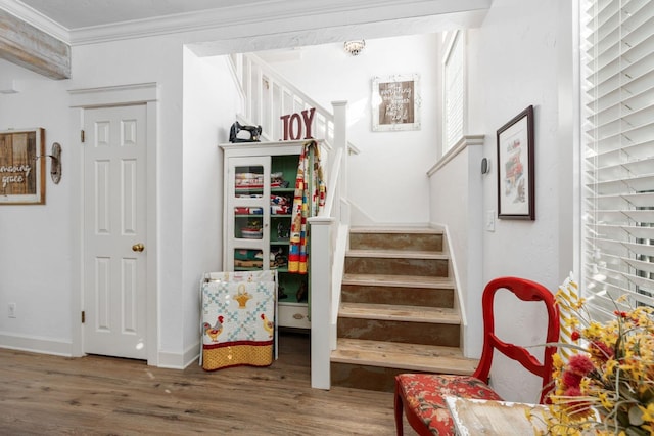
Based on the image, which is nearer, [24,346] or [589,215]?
[589,215]

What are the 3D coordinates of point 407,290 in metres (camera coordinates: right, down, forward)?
(0.65, 0.58, 2.56)

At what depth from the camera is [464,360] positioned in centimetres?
211

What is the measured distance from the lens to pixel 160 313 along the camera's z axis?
2521 millimetres

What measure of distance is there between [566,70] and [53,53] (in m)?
3.45

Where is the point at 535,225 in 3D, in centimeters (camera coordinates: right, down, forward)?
(93, 3, 140)

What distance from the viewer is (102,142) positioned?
8.64ft

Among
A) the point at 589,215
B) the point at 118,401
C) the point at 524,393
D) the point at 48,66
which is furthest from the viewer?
the point at 48,66

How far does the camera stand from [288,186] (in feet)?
10.6

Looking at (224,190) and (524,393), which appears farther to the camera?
(224,190)

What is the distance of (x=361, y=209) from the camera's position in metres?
4.11

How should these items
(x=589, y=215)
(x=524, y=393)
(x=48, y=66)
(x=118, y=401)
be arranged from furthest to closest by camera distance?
(x=48, y=66) > (x=118, y=401) > (x=524, y=393) > (x=589, y=215)

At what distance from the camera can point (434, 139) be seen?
391cm

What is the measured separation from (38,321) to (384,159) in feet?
12.8

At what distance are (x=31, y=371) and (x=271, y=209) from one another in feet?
7.39

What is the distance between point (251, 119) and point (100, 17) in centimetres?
164

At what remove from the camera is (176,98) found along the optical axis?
98.1 inches

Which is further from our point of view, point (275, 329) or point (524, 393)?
point (275, 329)

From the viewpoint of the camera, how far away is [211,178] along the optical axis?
2.91 metres

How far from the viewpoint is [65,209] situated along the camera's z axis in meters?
2.72

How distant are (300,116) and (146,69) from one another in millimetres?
1414

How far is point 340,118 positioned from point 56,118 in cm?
248

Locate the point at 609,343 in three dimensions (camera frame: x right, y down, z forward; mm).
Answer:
(464, 206, 518)
